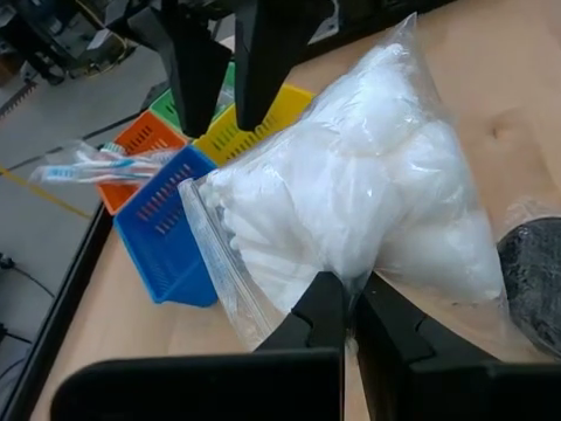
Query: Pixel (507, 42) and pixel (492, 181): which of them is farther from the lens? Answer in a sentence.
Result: Of the two, pixel (507, 42) and pixel (492, 181), the farther is pixel (507, 42).
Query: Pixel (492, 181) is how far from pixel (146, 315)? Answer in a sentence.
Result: A string stretched from pixel (146, 315) to pixel (492, 181) would measure 338 mm.
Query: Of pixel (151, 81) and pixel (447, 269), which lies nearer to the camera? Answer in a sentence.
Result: Of pixel (151, 81) and pixel (447, 269), nearest the camera position is pixel (447, 269).
